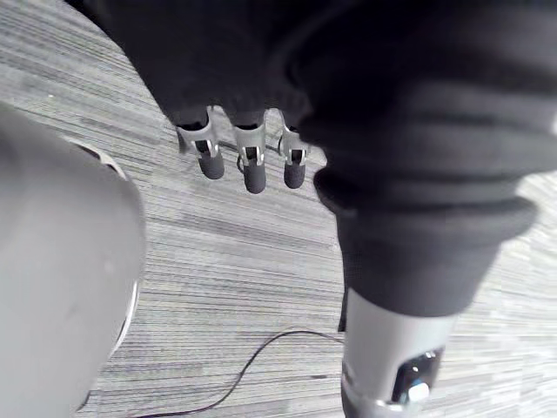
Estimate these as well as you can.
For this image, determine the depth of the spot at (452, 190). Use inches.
2.4

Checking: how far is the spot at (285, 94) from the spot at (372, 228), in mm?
49

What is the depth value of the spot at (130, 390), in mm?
551

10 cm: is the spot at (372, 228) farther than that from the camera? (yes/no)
No

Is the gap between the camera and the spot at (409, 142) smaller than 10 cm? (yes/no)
Yes

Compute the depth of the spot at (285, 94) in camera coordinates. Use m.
0.082

